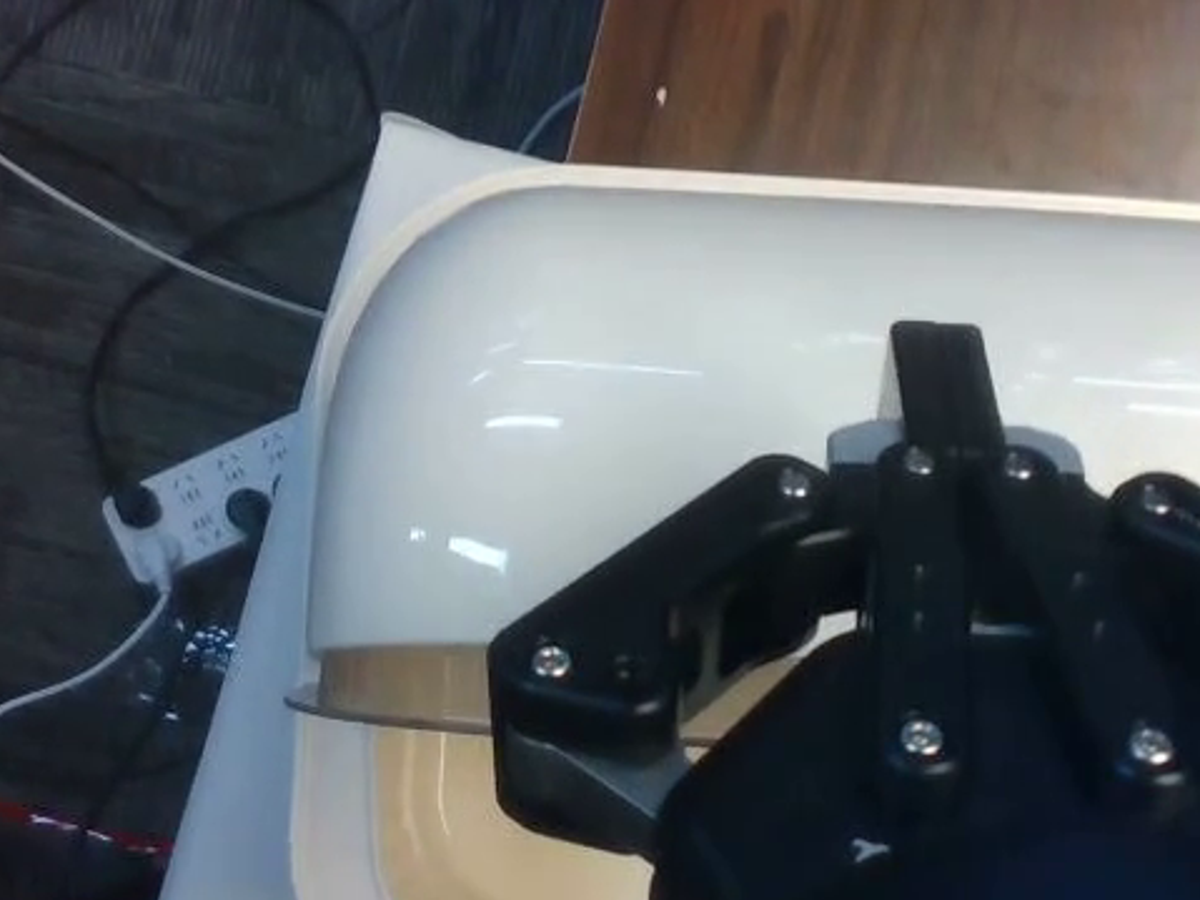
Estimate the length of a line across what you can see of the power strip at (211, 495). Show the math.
Real size: about 8.5 cm
Opposite edges: (195, 459), (234, 546)
Apparent size = sqrt((234 - 195)^2 + (546 - 459)^2) = 95 px
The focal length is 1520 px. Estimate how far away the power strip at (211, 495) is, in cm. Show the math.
Distance from the camera = focal length * real size / apparent size = 1520 * 8.5 / 95 = 136.0 cm
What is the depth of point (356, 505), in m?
0.338
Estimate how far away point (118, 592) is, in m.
1.387
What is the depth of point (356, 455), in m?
0.342
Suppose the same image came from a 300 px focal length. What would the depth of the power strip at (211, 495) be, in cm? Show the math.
Distance from the camera = focal length * real size / apparent size = 300 * 8.5 / 95 = 26.8 cm
